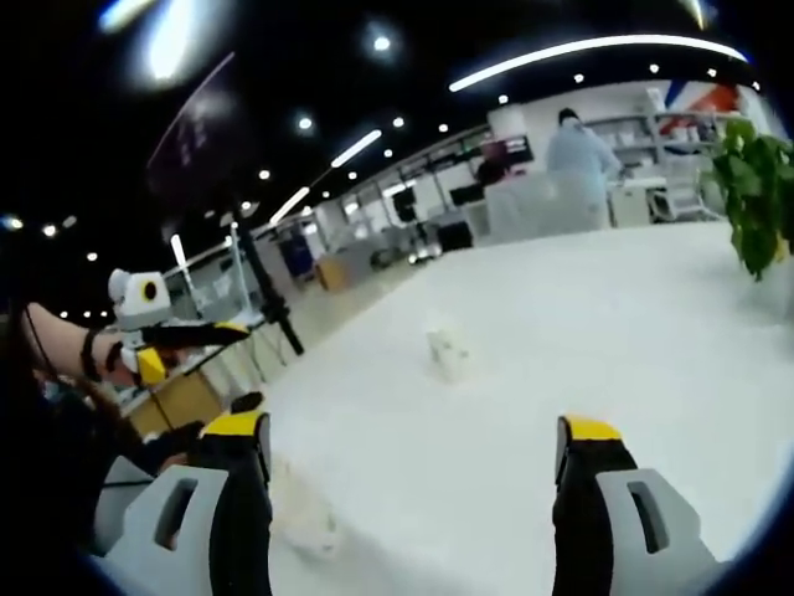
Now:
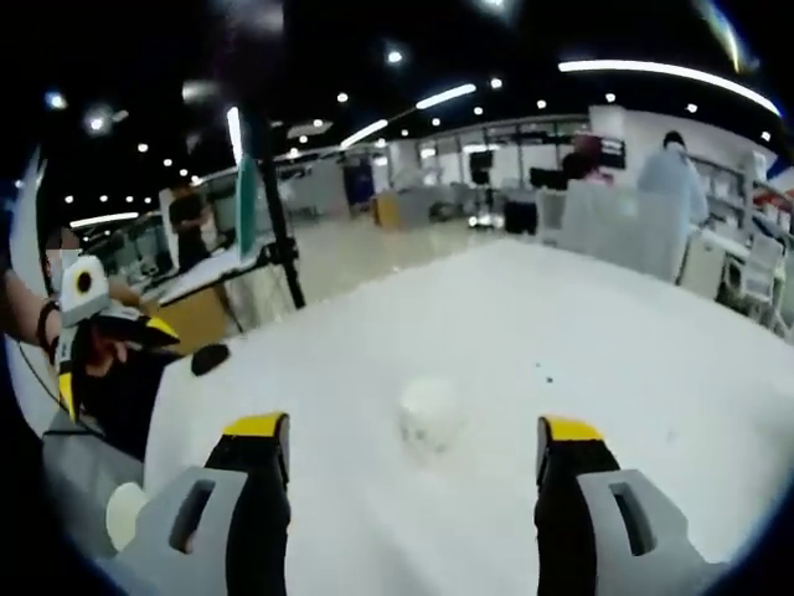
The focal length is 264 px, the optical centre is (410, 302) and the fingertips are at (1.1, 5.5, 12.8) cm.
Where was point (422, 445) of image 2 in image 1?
[450, 353]
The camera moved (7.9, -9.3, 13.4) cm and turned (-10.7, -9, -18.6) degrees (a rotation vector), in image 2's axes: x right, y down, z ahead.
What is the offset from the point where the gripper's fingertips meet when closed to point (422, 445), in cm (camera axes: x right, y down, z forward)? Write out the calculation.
Match in image 1: (450, 353)
Lens distortion: too large to triangulate
Depth ≈ 20.8 cm
Right of the camera ≈ 1.1 cm
Down from the camera ≈ 12.6 cm
Offset = (right, down, depth) - fingertips = (1.1, 12.6, 20.8) - (1.1, 5.5, 12.8) = (0.0, 7.1, 8.0) cm
Would closing now pinch that exact spot? no
